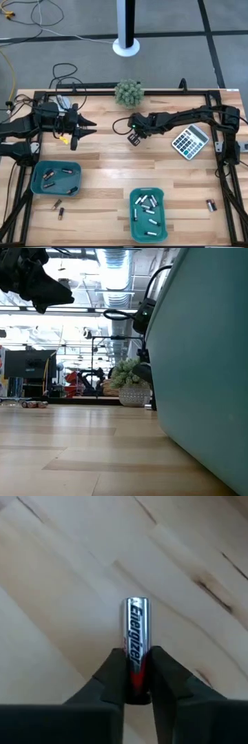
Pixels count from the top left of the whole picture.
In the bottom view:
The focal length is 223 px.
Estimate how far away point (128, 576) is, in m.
0.12
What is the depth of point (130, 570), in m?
0.12
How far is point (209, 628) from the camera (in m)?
0.11
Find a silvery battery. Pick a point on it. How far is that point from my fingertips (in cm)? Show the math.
Where the fingertips would meet: at (131, 658), depth ~ 10.9 cm
Silvery battery: at (134, 630), depth ~ 9.6 cm
Forward = object depth - fingertip depth = 9.6 - 10.9 = -1.3 cm
Right of the fingertips ~ 0.0 cm
Down from the fingertips ~ -1.4 cm
Straight-line distance = sqrt(forward**2 + right**2 + down**2) = sqrt((-1.3)**2 + 0.0**2 + (-1.4)**2) = 1.9 cm
